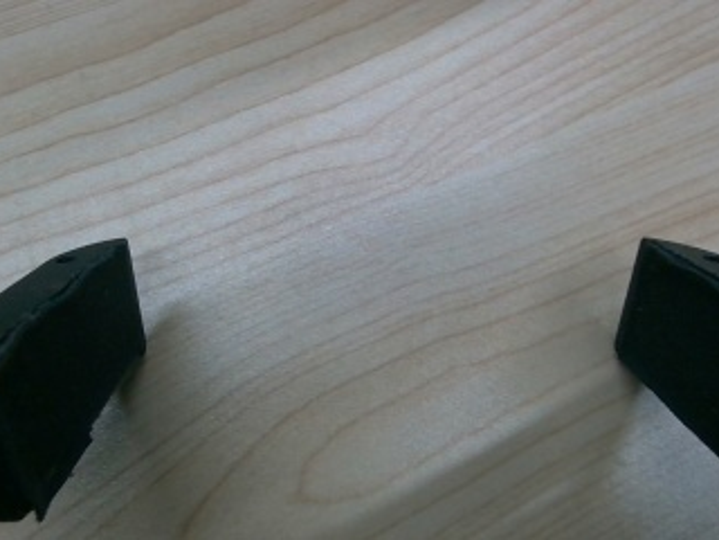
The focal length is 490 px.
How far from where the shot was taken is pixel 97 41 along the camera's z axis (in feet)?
0.405

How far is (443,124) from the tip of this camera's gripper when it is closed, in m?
0.040

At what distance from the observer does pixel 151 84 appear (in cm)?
11.9

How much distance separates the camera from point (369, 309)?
3.97 inches

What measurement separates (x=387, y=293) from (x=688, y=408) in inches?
2.14

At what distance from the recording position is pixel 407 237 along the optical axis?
107mm

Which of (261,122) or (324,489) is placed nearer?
(324,489)

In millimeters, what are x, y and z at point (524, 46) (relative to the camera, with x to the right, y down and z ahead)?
(43, -58, 128)

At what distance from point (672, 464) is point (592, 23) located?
0.110 metres

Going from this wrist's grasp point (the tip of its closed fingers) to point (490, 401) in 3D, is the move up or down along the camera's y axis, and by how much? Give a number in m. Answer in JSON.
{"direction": "down", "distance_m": 0.023}

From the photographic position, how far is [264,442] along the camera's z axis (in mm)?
91

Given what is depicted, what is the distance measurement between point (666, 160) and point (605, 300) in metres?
0.041

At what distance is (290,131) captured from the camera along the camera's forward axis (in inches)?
4.55

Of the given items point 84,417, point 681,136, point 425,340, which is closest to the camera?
point 84,417

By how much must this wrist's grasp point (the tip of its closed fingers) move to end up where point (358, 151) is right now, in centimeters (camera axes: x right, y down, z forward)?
(-0.7, -3.0, 0.2)

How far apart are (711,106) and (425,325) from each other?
9.3 centimetres

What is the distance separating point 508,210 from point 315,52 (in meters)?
0.063

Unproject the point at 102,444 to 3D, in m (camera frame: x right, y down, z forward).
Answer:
(-0.048, 0.033, 0.090)

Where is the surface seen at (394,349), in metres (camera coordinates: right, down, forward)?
(0.007, 0.016, 0.098)

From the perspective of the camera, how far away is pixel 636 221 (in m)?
0.110

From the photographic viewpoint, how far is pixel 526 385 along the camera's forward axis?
3.79 inches

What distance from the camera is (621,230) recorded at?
10.9 centimetres

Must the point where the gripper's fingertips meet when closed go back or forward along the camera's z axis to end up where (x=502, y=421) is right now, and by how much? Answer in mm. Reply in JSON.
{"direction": "back", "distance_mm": 18}

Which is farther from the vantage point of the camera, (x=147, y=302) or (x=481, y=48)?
(x=481, y=48)

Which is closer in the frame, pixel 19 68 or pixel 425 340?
pixel 425 340

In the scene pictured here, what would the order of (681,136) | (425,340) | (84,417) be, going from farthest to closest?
(681,136) > (425,340) > (84,417)
